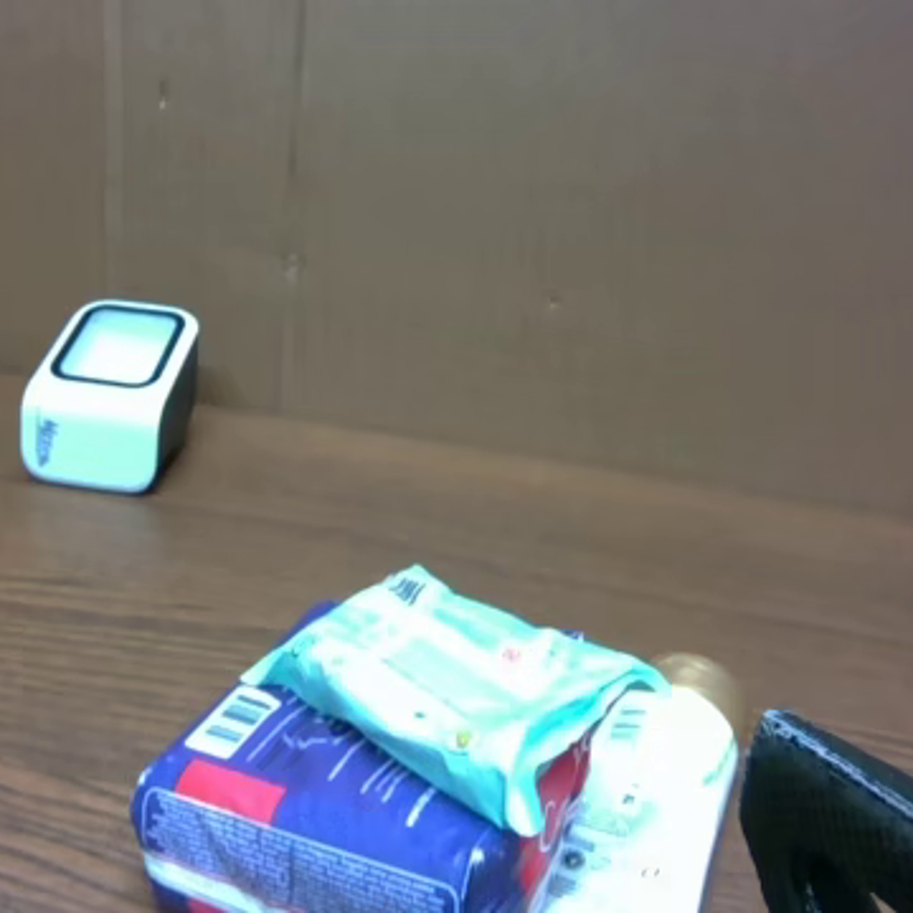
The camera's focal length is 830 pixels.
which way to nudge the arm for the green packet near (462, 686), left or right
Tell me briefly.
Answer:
Right, as far as I can tell.
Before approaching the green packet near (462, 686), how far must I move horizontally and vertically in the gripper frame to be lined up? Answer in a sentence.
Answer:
You'd move 37 mm right and 100 mm down.
